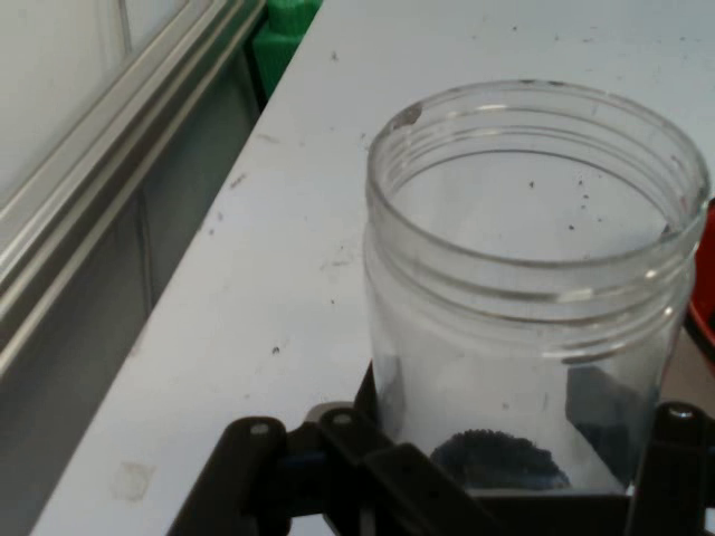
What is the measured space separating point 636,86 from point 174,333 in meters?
0.376

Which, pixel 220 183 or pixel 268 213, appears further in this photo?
pixel 220 183

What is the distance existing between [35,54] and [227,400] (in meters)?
0.419

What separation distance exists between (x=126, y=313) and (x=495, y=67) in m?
0.453

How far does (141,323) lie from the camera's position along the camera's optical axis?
0.758 m

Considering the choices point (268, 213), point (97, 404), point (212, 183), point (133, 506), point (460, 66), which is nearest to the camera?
point (133, 506)

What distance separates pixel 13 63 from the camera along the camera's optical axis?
0.579m

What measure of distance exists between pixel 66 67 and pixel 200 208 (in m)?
0.271

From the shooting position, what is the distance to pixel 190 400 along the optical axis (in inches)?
14.13

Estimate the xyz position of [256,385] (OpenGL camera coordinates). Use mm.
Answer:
(-54, -63, -359)

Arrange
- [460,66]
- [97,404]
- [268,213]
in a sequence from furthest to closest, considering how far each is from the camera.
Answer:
1. [97,404]
2. [460,66]
3. [268,213]

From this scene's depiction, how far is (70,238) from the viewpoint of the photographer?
530 mm

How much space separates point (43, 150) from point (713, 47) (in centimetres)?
57.0

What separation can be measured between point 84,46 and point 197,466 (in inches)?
19.50

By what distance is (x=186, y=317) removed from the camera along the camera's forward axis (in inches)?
15.86

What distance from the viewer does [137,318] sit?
0.755 metres

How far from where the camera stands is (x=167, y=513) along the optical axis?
315 mm

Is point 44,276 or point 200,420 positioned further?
point 44,276

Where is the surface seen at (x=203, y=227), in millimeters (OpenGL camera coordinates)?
(-105, 28, -461)

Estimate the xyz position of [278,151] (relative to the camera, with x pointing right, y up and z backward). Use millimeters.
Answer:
(-60, 89, -514)

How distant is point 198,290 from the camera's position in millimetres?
418

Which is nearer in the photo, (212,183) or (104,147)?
(104,147)

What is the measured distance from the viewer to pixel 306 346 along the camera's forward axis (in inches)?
14.68
